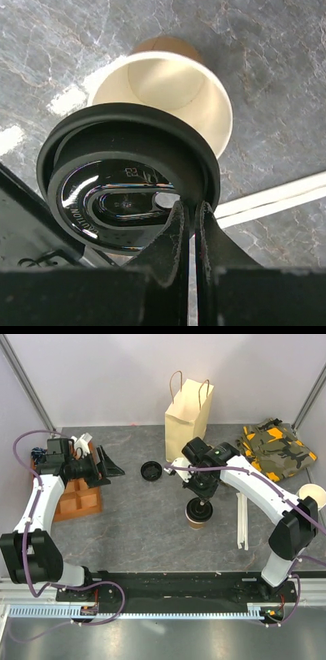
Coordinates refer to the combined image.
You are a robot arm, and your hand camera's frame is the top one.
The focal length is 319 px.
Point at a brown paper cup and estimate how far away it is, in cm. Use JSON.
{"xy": [171, 101], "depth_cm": 28.4}
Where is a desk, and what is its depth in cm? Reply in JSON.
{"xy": [305, 64], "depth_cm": 27.1}
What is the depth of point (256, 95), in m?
0.285
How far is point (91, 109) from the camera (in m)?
0.132
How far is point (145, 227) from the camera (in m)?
0.153
